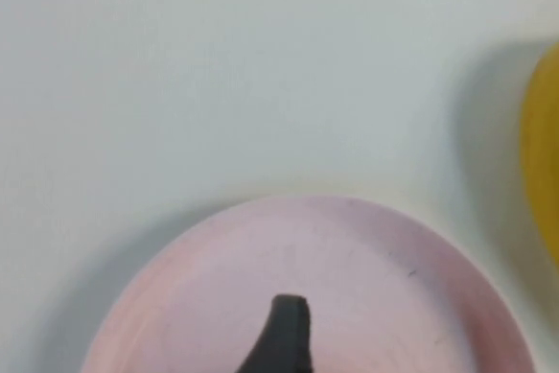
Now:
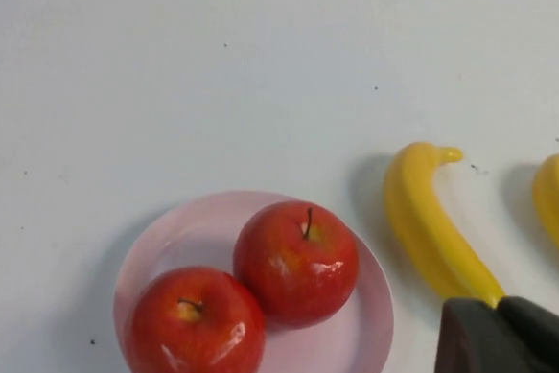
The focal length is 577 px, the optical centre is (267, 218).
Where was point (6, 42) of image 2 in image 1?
out of view
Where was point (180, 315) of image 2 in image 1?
out of view
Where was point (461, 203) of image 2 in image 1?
out of view
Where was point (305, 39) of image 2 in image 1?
out of view
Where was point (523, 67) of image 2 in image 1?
out of view
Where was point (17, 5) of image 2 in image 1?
out of view
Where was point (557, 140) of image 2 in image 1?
out of view
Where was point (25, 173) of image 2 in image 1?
out of view
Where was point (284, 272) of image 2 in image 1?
out of view
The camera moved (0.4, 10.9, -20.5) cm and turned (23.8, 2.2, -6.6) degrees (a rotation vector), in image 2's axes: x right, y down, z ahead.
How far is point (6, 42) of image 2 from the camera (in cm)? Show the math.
Match in image 1: out of view, so can't triangulate
Estimated depth ≈ 53.3 cm
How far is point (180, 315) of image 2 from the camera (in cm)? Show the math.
Match in image 1: out of view, so can't triangulate
Estimated depth ≈ 30.6 cm
